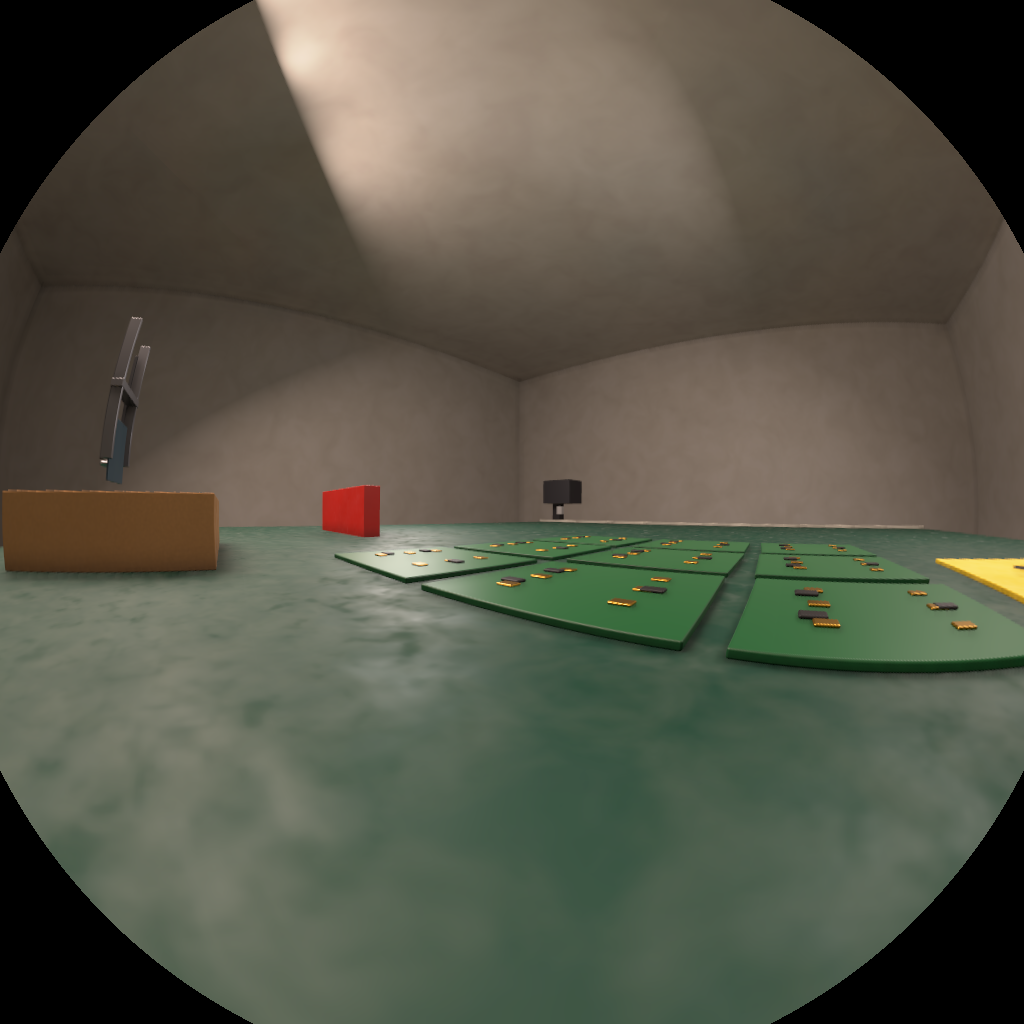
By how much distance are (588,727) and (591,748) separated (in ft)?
0.047

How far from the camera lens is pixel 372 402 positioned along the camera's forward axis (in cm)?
355.3

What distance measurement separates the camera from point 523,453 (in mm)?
5342

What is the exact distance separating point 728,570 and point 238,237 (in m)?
3.472

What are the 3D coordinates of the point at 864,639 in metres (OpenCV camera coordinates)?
(0.221, 0.080, 0.124)

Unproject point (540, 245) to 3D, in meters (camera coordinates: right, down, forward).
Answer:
(0.228, -2.132, 2.188)

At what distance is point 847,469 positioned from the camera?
234.8cm

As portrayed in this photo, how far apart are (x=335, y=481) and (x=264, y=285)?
7.199 feet

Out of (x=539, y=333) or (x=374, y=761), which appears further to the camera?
(x=539, y=333)

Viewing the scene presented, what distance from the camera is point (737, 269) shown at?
2.035m

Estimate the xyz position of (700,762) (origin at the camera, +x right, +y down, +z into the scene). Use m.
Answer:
(0.065, 0.087, 0.085)

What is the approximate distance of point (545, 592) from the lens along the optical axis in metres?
0.330

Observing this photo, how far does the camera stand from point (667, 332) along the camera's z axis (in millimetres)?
3420

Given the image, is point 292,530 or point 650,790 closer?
point 650,790

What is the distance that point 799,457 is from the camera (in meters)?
2.735

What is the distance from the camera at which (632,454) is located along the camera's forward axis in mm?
4124

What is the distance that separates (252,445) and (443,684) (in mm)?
3509

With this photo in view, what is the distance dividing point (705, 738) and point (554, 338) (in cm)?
438.9

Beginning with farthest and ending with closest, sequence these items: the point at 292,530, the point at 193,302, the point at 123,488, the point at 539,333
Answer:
the point at 539,333 → the point at 193,302 → the point at 123,488 → the point at 292,530

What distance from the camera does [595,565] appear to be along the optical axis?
0.541 metres

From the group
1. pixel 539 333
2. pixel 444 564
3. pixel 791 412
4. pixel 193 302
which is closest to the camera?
pixel 444 564

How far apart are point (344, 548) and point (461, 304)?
325.3cm
